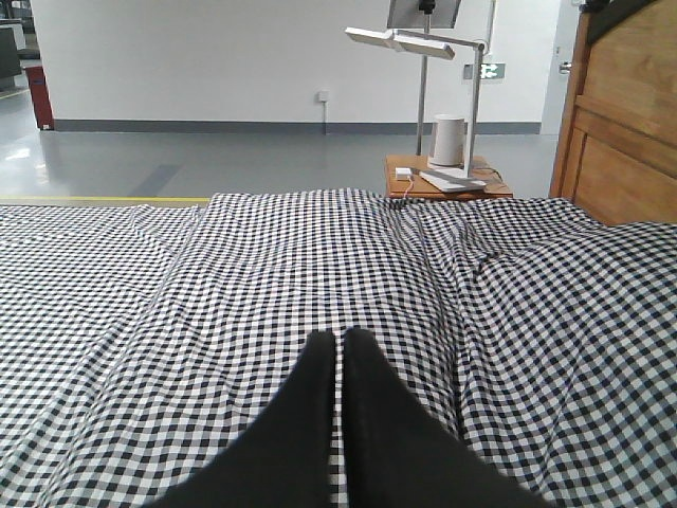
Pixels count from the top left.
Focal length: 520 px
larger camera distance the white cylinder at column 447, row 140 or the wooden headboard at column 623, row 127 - the white cylinder
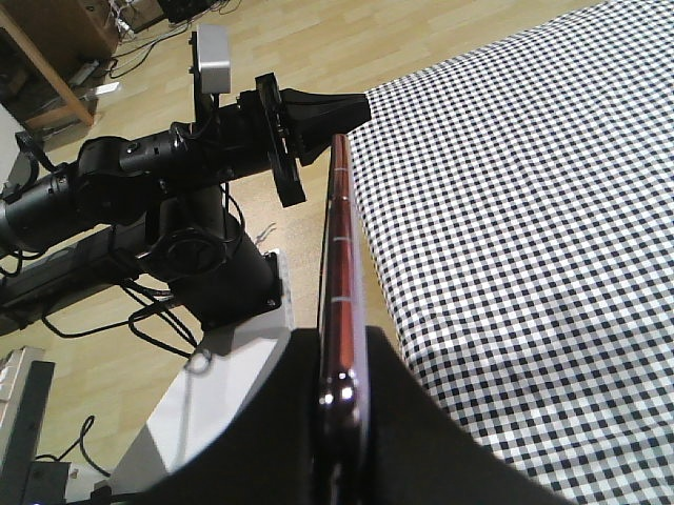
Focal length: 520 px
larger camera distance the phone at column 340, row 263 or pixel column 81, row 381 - pixel column 81, row 381
